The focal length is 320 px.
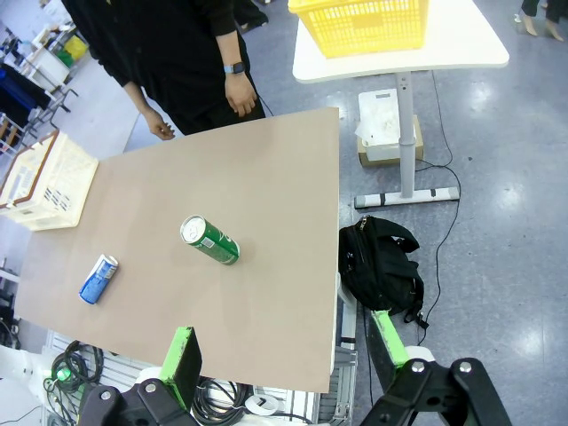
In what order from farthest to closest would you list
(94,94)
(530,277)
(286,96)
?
1. (94,94)
2. (286,96)
3. (530,277)

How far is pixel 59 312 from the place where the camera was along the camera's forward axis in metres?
0.77

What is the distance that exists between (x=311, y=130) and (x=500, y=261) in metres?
1.12

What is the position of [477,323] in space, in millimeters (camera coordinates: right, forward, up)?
(816, 1156, -446)

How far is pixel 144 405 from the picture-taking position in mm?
96

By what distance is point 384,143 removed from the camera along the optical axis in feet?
4.84

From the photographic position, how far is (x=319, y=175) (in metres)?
0.65

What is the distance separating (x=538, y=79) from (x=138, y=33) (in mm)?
2251

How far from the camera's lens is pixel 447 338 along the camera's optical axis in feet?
3.86

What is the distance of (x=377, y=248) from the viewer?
1.06 metres

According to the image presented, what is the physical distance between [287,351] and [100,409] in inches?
18.85

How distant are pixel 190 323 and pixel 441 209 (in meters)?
1.27

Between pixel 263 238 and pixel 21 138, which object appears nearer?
pixel 263 238

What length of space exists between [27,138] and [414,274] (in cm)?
578.1

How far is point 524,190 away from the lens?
129.6 cm

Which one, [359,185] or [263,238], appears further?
[359,185]

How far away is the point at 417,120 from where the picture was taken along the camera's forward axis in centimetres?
155.2

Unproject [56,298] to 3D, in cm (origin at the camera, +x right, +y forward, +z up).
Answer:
(-72.5, 79.7, -24.8)

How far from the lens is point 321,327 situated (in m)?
0.53

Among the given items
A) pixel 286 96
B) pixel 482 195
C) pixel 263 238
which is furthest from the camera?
pixel 286 96

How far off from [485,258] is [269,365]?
1.18 metres

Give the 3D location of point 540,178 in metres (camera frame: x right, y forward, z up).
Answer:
(1.313, 1.282, 0.212)

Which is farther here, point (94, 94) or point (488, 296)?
point (94, 94)
